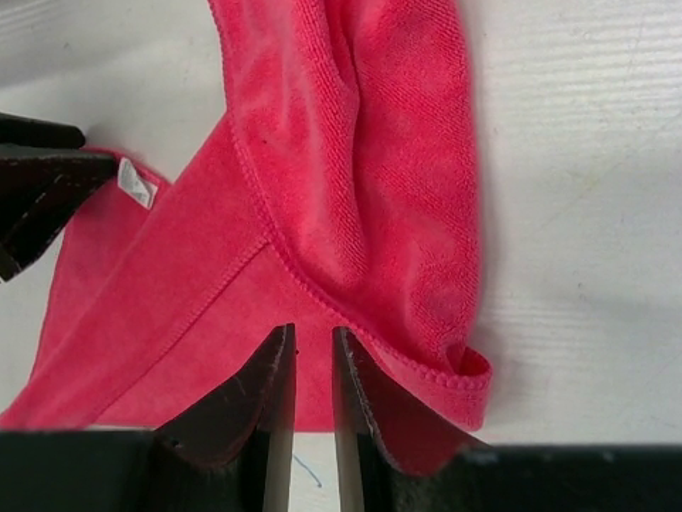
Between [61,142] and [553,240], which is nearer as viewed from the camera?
[553,240]

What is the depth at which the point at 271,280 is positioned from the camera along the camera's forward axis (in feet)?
0.909

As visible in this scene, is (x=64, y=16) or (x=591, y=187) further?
(x=64, y=16)

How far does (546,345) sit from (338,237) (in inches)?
3.74

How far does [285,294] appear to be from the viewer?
0.276m

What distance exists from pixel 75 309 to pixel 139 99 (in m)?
0.145

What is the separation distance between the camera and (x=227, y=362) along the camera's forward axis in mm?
302

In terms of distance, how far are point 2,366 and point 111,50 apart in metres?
0.264

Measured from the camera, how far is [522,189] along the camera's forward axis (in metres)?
0.221

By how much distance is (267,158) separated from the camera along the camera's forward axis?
25.0cm

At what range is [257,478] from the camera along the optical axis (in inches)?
2.49

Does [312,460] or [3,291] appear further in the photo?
[3,291]

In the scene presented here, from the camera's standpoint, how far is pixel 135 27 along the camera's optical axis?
0.294 metres

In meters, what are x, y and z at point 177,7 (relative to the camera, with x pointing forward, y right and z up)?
(0.279, -0.082, 0.125)

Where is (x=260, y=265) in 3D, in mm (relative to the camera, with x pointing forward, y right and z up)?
(278, -41, -5)

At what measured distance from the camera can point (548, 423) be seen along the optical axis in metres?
0.233

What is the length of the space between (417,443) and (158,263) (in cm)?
25.6

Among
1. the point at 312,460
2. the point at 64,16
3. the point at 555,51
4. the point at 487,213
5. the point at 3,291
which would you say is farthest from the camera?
the point at 3,291

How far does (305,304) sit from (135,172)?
0.414ft

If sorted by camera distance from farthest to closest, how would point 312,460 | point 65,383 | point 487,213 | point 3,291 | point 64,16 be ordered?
point 3,291
point 65,383
point 64,16
point 312,460
point 487,213

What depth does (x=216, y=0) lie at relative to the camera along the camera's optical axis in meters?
0.263

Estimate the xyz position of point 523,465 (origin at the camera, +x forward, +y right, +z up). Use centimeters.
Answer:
(3.3, 1.1, -1.2)

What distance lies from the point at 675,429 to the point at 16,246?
305mm
